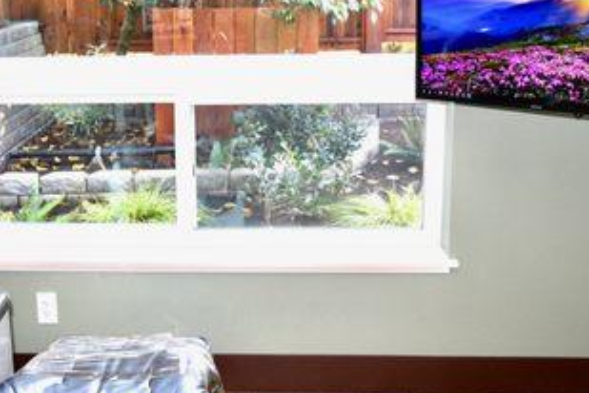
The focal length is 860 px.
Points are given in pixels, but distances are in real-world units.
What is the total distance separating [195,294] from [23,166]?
78 cm

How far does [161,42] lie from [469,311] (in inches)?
55.1

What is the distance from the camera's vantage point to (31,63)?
2.87 meters

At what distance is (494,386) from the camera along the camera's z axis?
3137 millimetres

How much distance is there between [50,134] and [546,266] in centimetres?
176

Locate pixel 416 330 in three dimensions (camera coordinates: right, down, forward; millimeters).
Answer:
(413, 458, 3079)

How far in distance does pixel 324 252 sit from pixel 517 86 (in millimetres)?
850

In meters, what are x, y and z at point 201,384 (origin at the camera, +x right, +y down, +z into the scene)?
(-0.20, 0.39, 1.81)

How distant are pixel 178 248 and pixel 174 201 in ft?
0.59

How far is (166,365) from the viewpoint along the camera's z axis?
187 cm

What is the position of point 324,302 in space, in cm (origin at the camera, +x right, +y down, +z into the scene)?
(10, 36, 303)

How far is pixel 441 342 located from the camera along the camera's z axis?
310 cm

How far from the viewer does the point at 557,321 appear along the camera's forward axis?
10.1ft

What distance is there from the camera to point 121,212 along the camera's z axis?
3.09 m

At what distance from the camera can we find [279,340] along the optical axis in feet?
10.1

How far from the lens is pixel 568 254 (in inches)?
119

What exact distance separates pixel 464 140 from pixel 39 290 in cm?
154

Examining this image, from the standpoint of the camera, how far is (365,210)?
10.3ft
